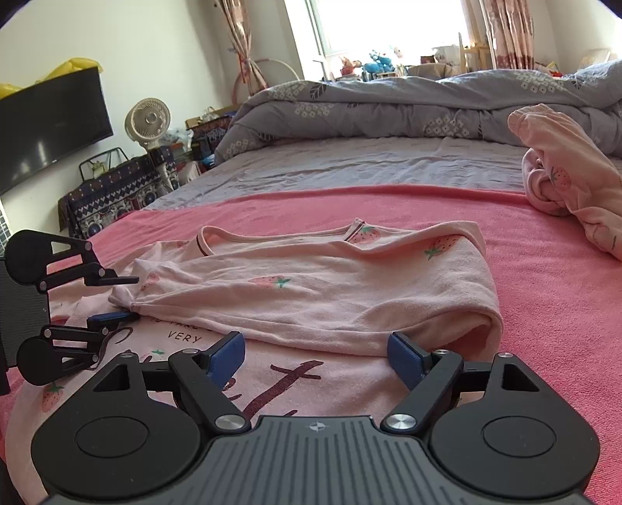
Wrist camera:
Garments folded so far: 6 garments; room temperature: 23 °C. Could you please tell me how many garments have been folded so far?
So far, 6 garments have been folded.
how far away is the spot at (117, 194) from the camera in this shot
about 129.6cm
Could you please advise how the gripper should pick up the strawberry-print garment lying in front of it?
Pinch the fabric gently and lift slowly.
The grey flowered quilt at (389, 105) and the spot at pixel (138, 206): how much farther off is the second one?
about 65.1cm
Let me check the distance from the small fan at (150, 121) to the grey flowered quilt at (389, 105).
about 129.1cm
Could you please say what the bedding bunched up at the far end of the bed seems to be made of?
Soft woven fabric, perhaps cotton.
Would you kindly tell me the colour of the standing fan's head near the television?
Beige or cream.
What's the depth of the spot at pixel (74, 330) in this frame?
about 17.6cm
